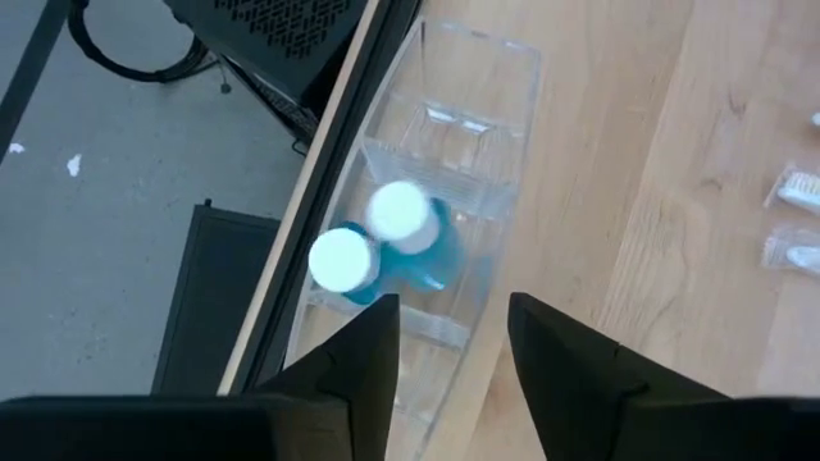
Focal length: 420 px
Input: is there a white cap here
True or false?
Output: true
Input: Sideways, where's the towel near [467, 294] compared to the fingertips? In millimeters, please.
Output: not in this picture
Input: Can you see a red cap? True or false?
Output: false
